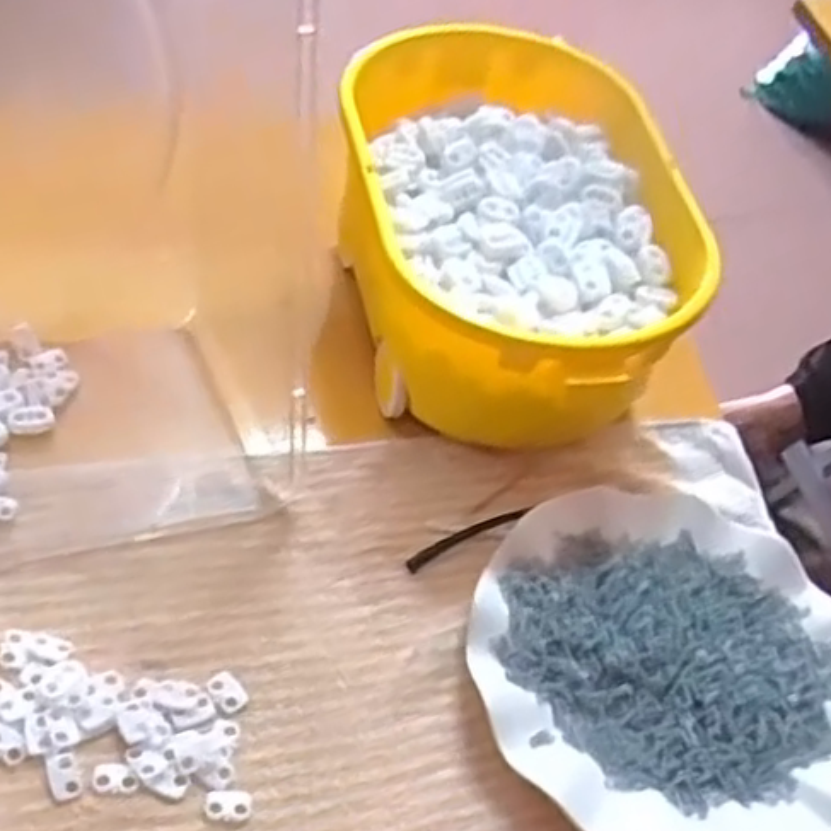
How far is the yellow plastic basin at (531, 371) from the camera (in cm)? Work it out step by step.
Edges: (517, 28), (517, 449)
Actual size ≈ 22.6 cm
Size in pixels = 449 - 28 = 421 px
Focal length ≈ 1080 px
Depth = focal length · actual size / size in pixels = 1080 · 22.6 / 421 = 58.0 cm
